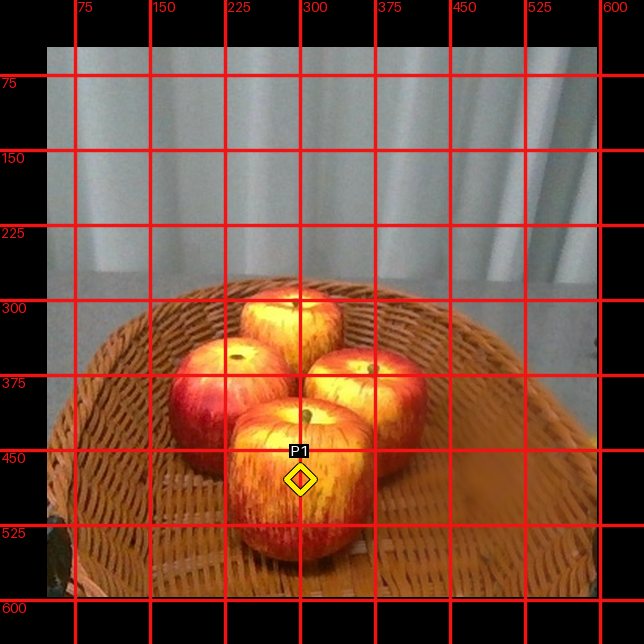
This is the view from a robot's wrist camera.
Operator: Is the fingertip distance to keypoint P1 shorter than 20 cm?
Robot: Yes
